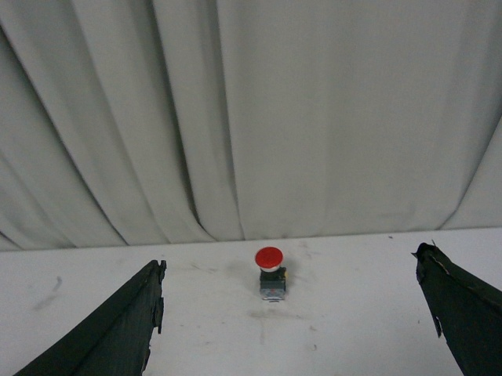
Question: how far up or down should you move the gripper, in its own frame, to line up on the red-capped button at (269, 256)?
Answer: down: 21.5 cm

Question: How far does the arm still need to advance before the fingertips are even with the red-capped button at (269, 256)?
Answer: 24.3 cm

